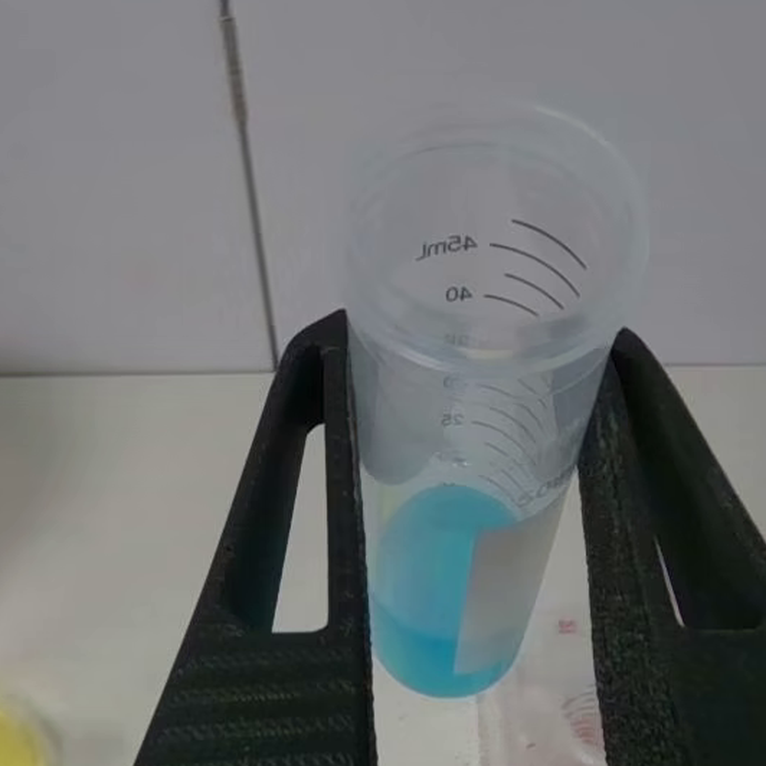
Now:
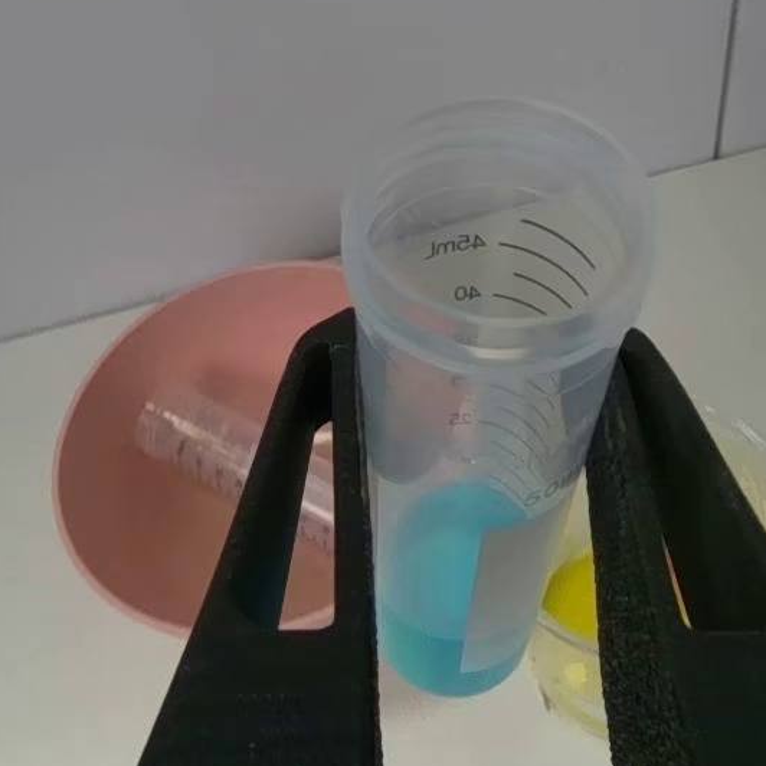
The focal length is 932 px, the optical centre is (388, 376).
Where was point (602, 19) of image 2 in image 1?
[139, 239]
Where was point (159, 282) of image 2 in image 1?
out of view
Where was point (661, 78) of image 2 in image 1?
[207, 301]
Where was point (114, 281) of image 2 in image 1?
out of view
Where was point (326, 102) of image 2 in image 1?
out of view
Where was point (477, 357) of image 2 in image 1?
moved
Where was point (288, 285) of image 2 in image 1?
out of view
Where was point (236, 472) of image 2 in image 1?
out of view
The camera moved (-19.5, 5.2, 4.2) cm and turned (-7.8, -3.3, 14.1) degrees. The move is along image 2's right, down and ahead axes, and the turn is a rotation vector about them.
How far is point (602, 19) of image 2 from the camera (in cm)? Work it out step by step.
In image 1: (139, 239)
Lens distortion: small
Without the rotation = (139, 239) rotated by (7.8, 3.3, -14.1) degrees = (148, 170)
Shift in x = 148 - 602 = -454 px
Pixels from centre = 148 - 388 = -240 px
Depth = (focal length × move right - pixels from centre × move ahead) / shift = (932 × (-19.5) - (-240) × 4.2) / (-454) = (-18174 - (-1008)) / (-454) = -17166 / (-454) = 37.8 cm
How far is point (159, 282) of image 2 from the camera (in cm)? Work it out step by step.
In image 1: out of view, so can't triangulate
Depth ≈ 46.1 cm
